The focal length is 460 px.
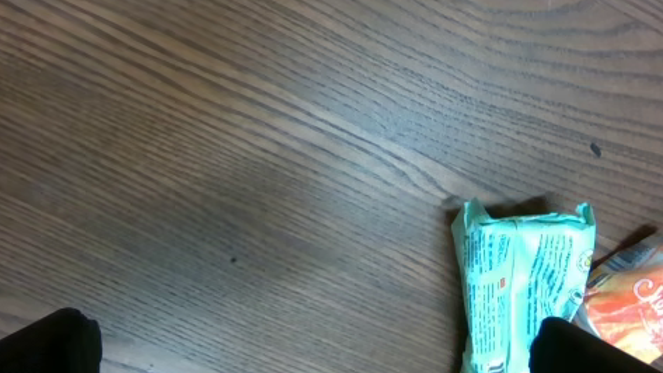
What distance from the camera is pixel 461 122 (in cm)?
26.0

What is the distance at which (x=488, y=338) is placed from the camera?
9.92 inches

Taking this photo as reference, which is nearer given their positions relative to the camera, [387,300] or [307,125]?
[307,125]

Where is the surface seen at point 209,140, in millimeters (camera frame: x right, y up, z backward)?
(-66, 25, -243)

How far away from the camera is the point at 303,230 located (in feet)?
0.843

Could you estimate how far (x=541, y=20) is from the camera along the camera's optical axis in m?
0.259

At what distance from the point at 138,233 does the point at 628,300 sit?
10.79 inches

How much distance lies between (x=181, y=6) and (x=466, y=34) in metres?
0.155

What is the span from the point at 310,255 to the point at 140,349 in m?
0.110

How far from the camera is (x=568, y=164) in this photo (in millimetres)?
273

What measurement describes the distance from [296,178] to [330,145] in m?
0.026

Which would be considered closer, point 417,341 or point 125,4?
point 125,4

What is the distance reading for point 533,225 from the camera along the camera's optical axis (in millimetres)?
245

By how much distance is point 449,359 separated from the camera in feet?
0.918

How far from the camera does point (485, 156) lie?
26.5cm

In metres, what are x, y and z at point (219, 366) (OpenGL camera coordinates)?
(-0.065, -0.104, -0.262)

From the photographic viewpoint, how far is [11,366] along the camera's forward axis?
0.070 metres

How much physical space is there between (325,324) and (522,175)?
14.3cm

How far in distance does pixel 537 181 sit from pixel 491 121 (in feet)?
0.152

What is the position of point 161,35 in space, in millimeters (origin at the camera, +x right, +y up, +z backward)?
(-89, 79, -232)

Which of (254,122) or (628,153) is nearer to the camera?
(254,122)
